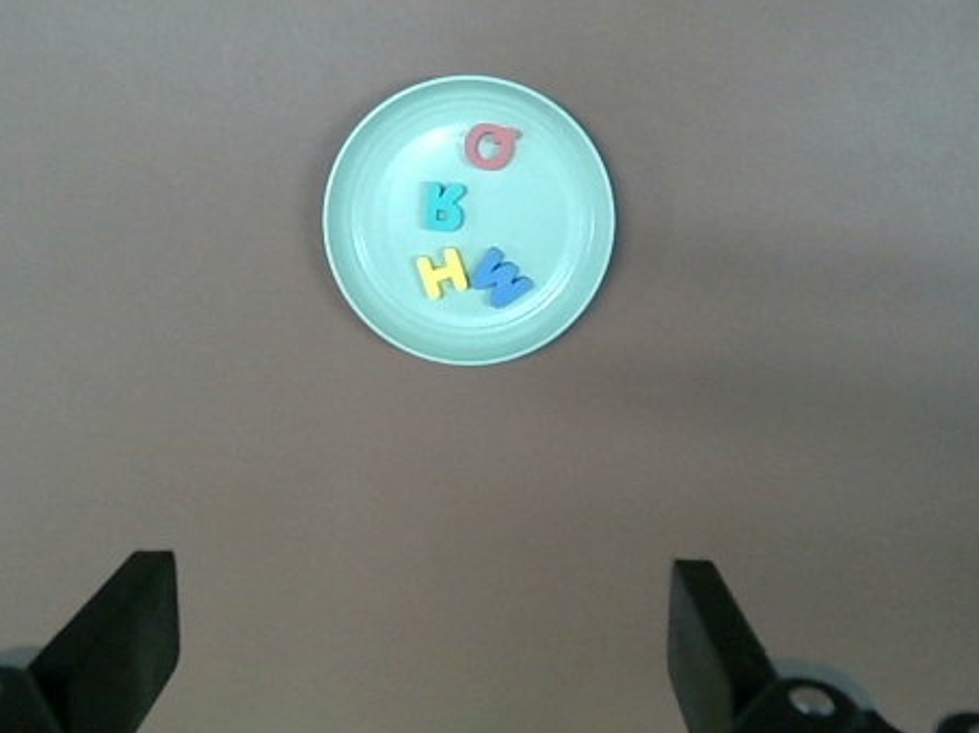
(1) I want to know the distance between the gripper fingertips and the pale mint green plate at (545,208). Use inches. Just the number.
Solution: 17.5
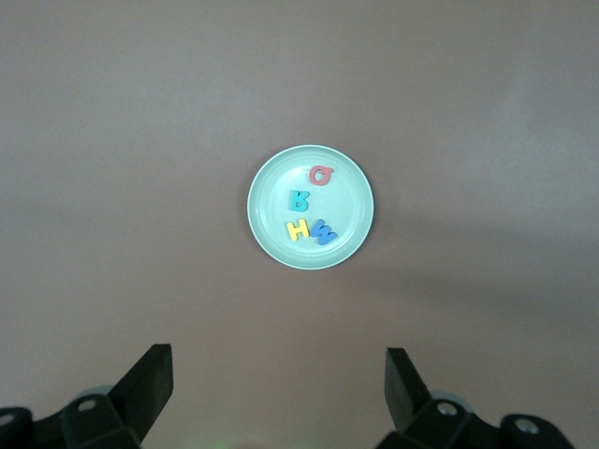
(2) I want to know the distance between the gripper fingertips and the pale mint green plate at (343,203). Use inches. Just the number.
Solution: 17.5
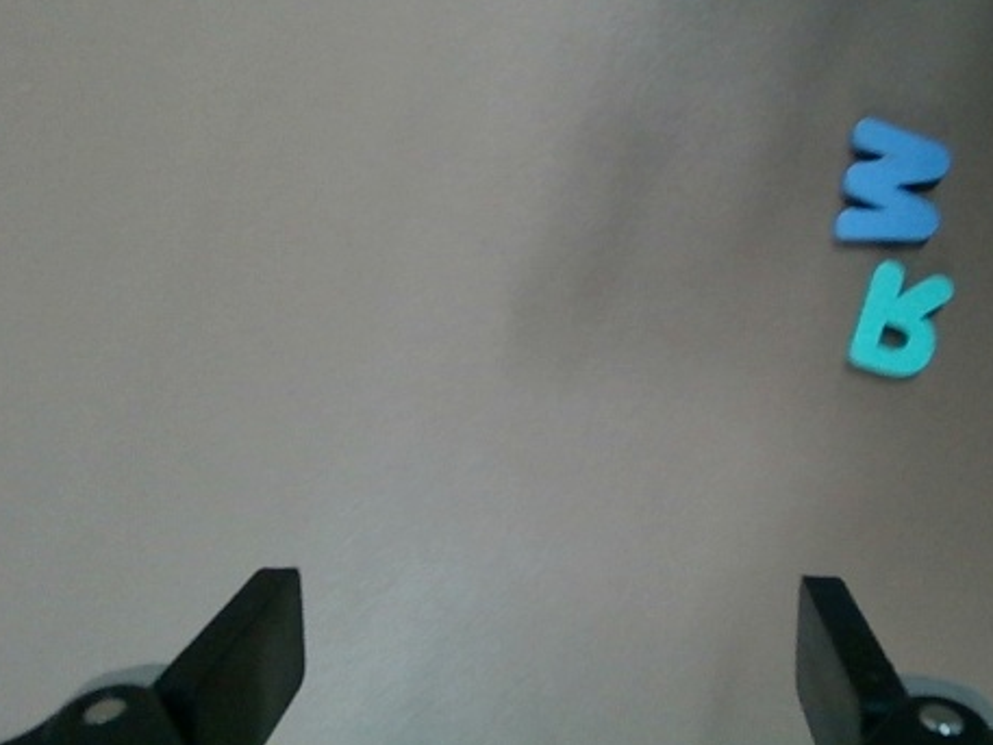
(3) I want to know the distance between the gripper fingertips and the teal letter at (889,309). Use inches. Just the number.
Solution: 6.2
